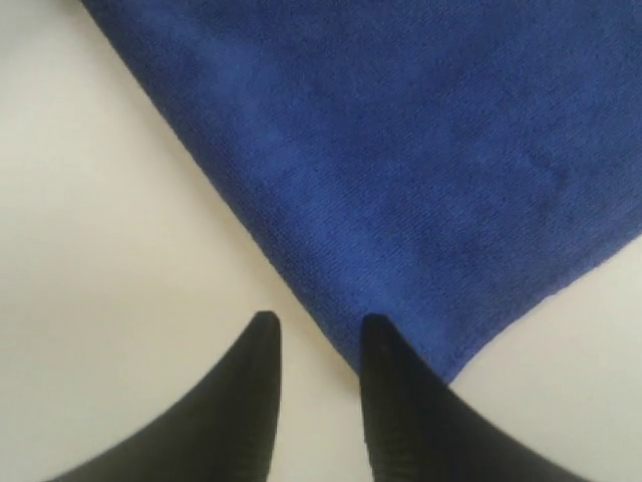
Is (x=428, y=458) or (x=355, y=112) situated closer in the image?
(x=428, y=458)

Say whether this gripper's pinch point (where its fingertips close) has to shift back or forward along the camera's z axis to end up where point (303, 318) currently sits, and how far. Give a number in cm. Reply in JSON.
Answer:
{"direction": "forward", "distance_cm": 4.1}

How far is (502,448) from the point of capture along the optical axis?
0.067 m

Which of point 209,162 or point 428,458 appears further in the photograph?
point 209,162

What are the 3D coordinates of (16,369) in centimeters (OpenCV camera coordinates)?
(-9.6, 4.7, 15.8)

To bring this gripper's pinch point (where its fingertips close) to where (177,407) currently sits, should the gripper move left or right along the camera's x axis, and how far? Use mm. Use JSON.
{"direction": "left", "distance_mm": 21}

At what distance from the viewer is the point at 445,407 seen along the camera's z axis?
7.8 centimetres

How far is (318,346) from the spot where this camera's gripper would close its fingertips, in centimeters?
4.1

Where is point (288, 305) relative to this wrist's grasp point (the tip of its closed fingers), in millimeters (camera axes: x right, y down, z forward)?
(-10, -4, 41)

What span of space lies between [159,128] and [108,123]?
0.016 metres

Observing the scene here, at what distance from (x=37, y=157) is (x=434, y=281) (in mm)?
135

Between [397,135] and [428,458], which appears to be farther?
[397,135]

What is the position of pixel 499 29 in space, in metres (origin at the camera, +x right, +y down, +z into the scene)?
(0.058, -0.062, 0.163)

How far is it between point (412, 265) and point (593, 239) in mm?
58

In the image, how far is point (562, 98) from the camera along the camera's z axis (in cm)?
16.2

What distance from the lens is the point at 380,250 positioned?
15.9 cm

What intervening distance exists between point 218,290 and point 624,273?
132 millimetres

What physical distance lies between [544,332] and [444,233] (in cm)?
4.5

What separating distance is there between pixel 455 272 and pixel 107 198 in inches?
4.54

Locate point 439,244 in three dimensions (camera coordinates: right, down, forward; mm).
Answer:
(39, 8, 159)

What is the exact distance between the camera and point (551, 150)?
6.33 inches

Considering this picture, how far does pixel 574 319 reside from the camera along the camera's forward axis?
16.1cm

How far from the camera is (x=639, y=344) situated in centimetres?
16.0

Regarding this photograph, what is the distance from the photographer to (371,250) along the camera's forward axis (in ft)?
0.518

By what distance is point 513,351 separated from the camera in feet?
0.524
